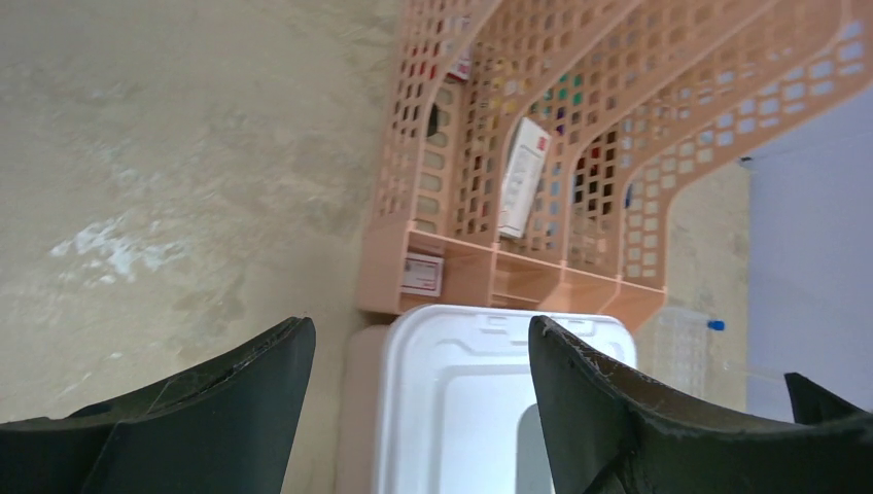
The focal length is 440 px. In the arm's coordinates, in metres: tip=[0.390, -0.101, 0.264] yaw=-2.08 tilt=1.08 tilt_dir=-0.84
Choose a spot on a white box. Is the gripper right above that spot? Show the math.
White box: at (528, 153)
Spot straight below the gripper: (271, 322)
Offset right in the image ≈ 0.215 m
Offset up in the image ≈ 0.165 m
Image right, in the arm's axes = (cos(yaw), sin(yaw)) = (cos(-2.08), sin(-2.08)) = (-0.487, -0.873)
Image up, in the arm's axes = (-sin(yaw), cos(yaw)) = (0.873, -0.487)
Move = offset right × image right + offset up × image up = 0.215 × (-0.487, -0.873) + 0.165 × (0.873, -0.487) = (0.039, -0.268) m
Target = tip + move = (0.390, -0.101) + (0.039, -0.268) = (0.429, -0.369) m
Distance to move = √(0.039² + (-0.268)²) = 0.271 m
Lined up (within 0.02 m)? 0.271 ≥ 0.02, so no
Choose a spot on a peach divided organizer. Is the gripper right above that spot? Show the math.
Peach divided organizer: at (631, 74)
Spot straight below the gripper: (271, 322)
Offset right in the image ≈ 0.253 m
Offset up in the image ≈ 0.216 m
Image right, in the arm's axes = (cos(yaw), sin(yaw)) = (cos(-2.08), sin(-2.08)) = (-0.487, -0.873)
Image up, in the arm's axes = (-sin(yaw), cos(yaw)) = (0.873, -0.487)
Move = offset right × image right + offset up × image up = 0.253 × (-0.487, -0.873) + 0.216 × (0.873, -0.487) = (0.065, -0.326) m
Target = tip + move = (0.390, -0.101) + (0.065, -0.326) = (0.455, -0.427) m
Distance to move = √(0.065² + (-0.326)²) = 0.332 m
Lined up (within 0.02 m)? 0.332 ≥ 0.02, so no
